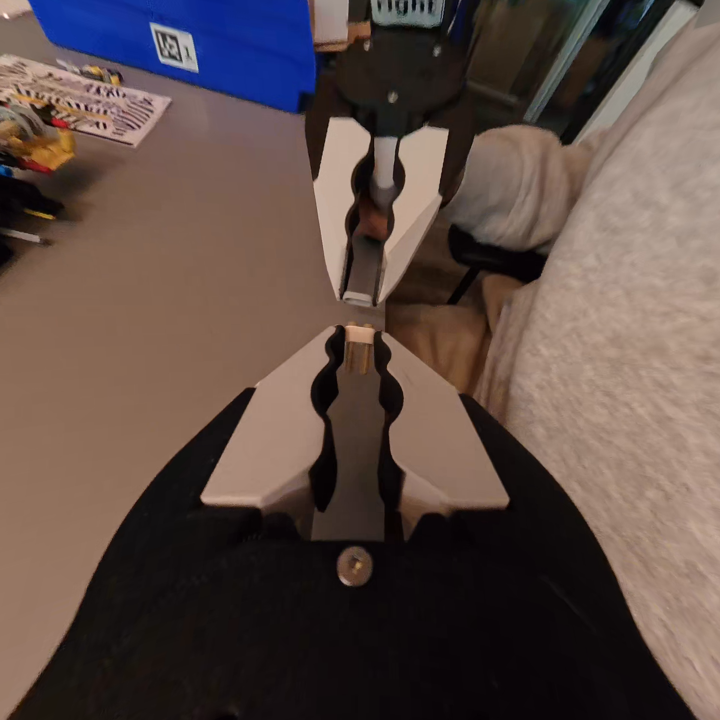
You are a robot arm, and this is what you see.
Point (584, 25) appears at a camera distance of 2551 mm.
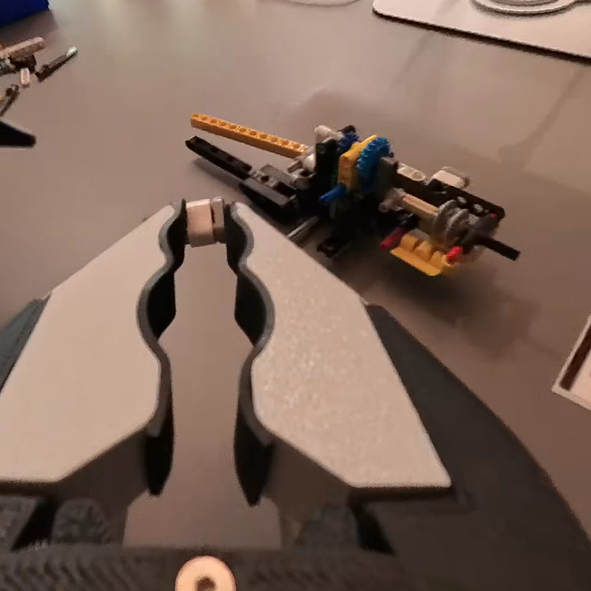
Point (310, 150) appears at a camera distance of 276 mm.
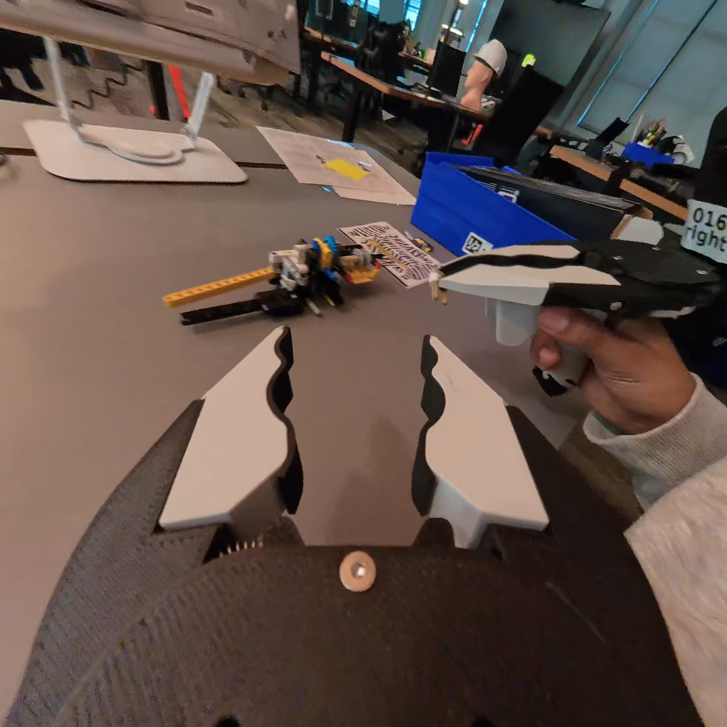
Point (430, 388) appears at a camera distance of 106 mm.
